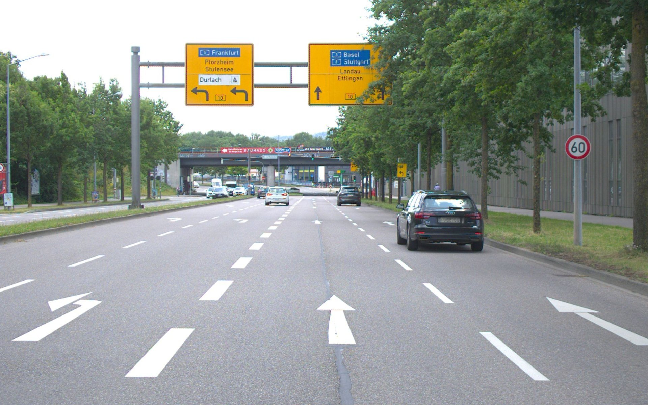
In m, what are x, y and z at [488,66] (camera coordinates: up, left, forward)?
(3.84, -4.67, 32.87)

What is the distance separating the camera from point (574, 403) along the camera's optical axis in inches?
323

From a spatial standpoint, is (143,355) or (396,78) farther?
(396,78)

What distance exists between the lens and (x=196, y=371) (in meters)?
9.20

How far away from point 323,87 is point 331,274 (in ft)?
117

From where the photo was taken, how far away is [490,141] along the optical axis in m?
45.3

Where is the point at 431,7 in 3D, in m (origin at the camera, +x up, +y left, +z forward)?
(8.12, -4.53, 48.62)

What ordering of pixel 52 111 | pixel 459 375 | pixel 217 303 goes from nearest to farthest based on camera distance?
pixel 459 375, pixel 217 303, pixel 52 111

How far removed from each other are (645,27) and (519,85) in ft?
39.0

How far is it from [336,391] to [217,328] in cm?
382

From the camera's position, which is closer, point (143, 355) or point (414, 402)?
point (414, 402)

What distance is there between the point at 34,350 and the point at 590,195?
48371mm

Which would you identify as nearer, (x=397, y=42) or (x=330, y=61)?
(x=397, y=42)

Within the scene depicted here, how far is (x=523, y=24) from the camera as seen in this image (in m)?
31.9

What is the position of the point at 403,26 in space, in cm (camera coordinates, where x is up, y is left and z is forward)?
(766, -347, 5086)

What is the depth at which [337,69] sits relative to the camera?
5456cm

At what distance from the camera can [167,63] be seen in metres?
54.7

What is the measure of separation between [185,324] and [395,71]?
142ft

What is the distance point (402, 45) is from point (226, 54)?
10.1 metres

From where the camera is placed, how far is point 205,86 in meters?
54.6

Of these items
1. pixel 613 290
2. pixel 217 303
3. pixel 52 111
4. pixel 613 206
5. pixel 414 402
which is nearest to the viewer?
pixel 414 402

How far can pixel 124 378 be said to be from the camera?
29.0 feet

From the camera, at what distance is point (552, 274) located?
2043cm
